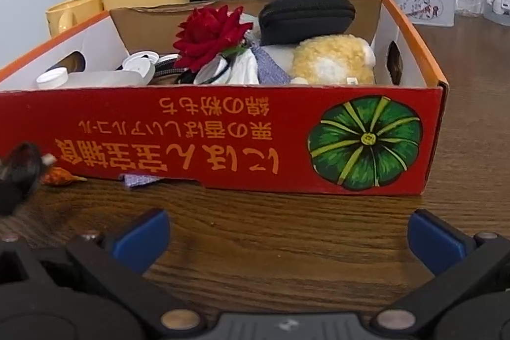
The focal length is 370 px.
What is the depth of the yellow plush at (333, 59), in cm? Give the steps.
True size ≈ 5.2 cm
Edge pixels: (293, 59), (375, 59)
Size in the image = 375 − 293 = 82 px
Depth = focal length × true size ÷ size in the image = 370 × 5.2 ÷ 82 = 23.5 cm
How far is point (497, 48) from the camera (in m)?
0.434
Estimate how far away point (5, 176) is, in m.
0.156
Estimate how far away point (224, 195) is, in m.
0.211
